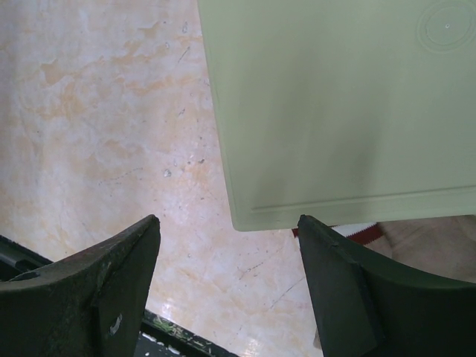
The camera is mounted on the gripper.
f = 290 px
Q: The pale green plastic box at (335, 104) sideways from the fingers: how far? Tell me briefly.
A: Looks like 5.9 centimetres to the right.
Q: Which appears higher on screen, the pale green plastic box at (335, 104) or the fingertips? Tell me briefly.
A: The pale green plastic box at (335, 104) is higher in the photo.
